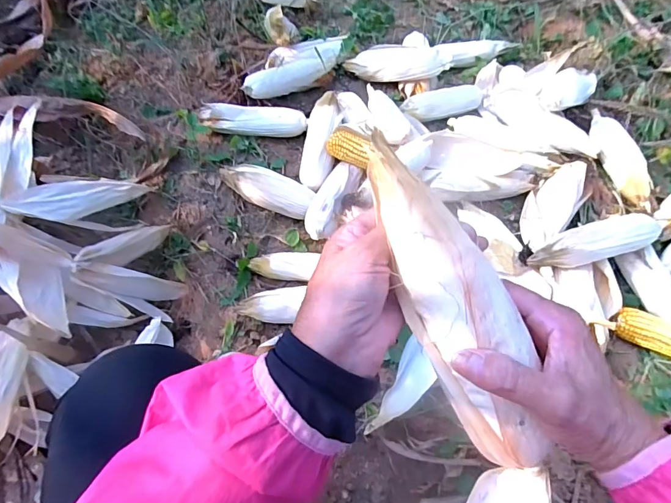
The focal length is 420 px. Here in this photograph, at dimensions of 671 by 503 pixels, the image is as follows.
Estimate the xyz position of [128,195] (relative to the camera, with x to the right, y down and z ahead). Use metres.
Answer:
(-0.346, -0.092, 0.699)

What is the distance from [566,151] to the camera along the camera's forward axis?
32.66 inches

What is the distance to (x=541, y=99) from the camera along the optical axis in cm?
83.8

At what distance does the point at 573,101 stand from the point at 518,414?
0.744m

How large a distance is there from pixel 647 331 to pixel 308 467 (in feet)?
2.118

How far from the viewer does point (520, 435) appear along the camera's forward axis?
24.9cm

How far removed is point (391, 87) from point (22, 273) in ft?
2.627

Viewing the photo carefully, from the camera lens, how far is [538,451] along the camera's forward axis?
256mm

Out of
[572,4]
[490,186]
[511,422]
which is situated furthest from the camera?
[572,4]

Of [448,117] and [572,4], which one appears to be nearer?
[448,117]

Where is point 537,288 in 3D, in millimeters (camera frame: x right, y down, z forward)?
(319, 59, 659)

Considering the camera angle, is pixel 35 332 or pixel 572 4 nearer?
pixel 35 332

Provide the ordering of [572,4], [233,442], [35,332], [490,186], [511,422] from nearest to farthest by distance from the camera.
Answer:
[233,442]
[511,422]
[35,332]
[490,186]
[572,4]

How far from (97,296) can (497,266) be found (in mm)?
667

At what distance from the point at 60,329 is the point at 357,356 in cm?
54.0

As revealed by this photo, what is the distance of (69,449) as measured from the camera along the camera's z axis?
0.271m

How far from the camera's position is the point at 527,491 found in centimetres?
27.8

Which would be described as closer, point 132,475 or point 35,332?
point 132,475

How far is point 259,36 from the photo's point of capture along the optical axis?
1056 millimetres

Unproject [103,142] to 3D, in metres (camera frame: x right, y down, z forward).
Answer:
(-0.535, -0.252, 0.968)

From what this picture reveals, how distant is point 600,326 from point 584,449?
0.457m

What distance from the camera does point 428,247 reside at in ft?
0.748

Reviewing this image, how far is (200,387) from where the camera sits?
24.6 cm
